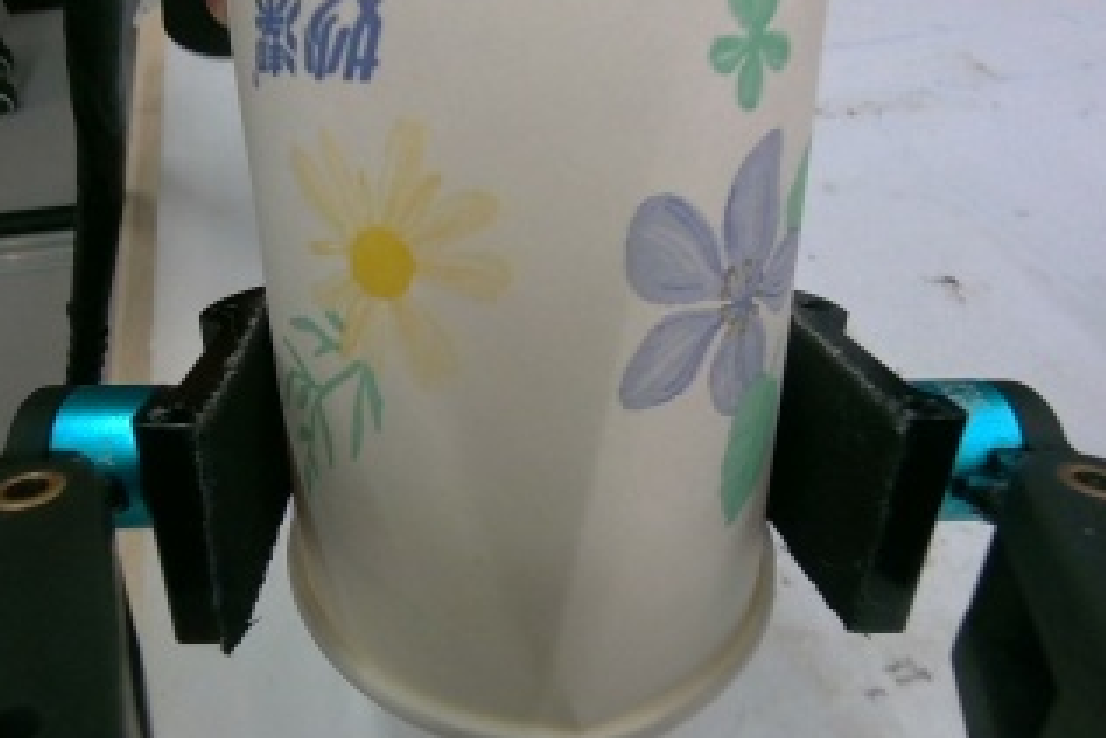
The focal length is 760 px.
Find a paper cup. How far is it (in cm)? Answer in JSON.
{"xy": [530, 124], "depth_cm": 6.4}
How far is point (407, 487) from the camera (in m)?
0.080
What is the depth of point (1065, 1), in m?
0.401
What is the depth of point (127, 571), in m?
0.187
